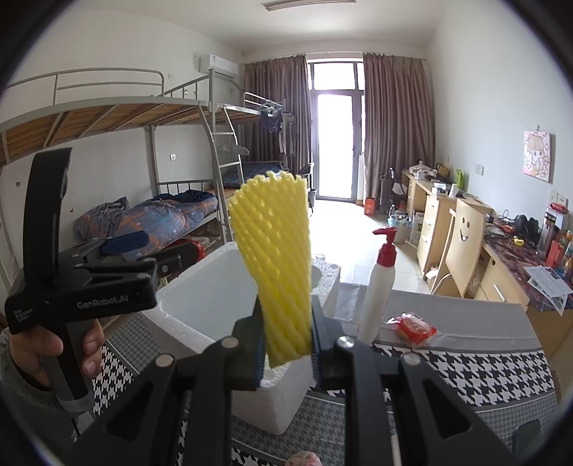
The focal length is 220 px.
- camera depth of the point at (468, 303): 0.37 m
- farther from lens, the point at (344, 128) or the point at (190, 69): the point at (344, 128)
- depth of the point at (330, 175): 3.72 m
